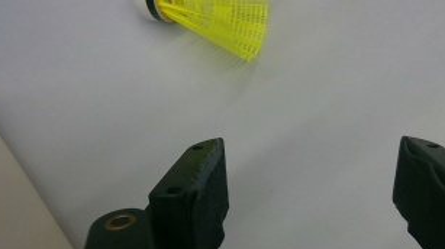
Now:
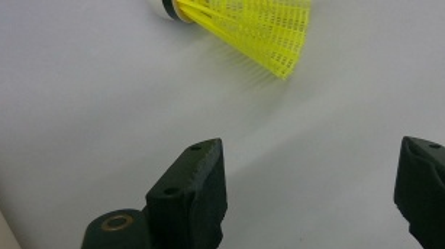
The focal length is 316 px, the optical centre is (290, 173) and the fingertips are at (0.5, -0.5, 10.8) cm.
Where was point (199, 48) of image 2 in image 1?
[179, 44]
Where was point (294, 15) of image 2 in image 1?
[256, 10]
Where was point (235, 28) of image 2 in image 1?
[208, 24]
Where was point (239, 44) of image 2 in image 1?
[213, 36]
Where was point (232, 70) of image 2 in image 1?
[207, 60]
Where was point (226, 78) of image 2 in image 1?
[203, 66]
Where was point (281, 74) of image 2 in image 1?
[248, 58]
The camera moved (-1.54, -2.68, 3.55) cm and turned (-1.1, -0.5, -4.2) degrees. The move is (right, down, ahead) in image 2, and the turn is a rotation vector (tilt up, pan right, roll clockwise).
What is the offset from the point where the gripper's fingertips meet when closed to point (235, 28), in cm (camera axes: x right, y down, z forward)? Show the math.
Same point in image 1: (208, 24)
Lens distortion: small
Corrected for the turn = (208, 24) rotated by (1.1, 0.5, 4.2) degrees = (222, 11)
Shift in y = 11 - 28 = -17 px
Pixels from centre = 11 - 173 = -162 px
Depth = (focal length · move down - pixels from centre · move ahead) / shift = (316 · (-2.68) - (-162) · 3.55) / (-17) = (-846.88 - (-575.1)) / (-17) = -271.78 / (-17) = 16.0 cm
Right of the camera = (x - centre x) · depth / focal length = (235 - 290) · 16.0 / 316 = -2.8 cm
Down from the camera = (y - centre y) · depth / focal length = (28 - 173) · 16.0 / 316 = -7.3 cm
From the fingertips = (right, down, depth) - fingertips = (-2.8, -7.3, 16.0) - (0.5, -0.5, 10.8) = (-3.3, -6.8, 5.2) cm
Would closing now pinch that exact spot? no
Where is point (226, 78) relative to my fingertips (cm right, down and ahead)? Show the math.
Same point in image 1: (203, 66)
Lens distortion: small
Corrected for the turn = (203, 66) rotated by (1.1, 0.5, 4.2) degrees = (214, 53)
Shift in y = 53 - 78 = -25 px
Pixels from centre = 53 - 173 = -120 px
Depth = (focal length · move down - pixels from centre · move ahead) / shift = (316 · (-2.68) - (-120) · 3.55) / (-25) = (-846.88 - (-426)) / (-25) = -420.88 / (-25) = 16.8 cm
Right of the camera = (x - centre x) · depth / focal length = (226 - 290) · 16.8 / 316 = -3.4 cm
Down from the camera = (y - centre y) · depth / focal length = (78 - 173) · 16.8 / 316 = -5.1 cm
From the fingertips = (right, down, depth) - fingertips = (-3.4, -5.1, 16.8) - (0.5, -0.5, 10.8) = (-3.9, -4.6, 6.0) cm
Would closing now pinch that exact spot? no
